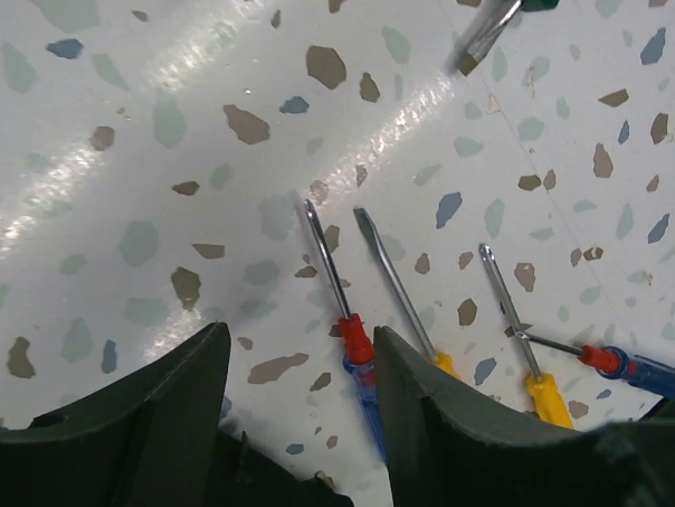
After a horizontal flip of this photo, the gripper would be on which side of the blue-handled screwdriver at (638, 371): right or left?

right

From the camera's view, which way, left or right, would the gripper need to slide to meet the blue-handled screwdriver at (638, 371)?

right

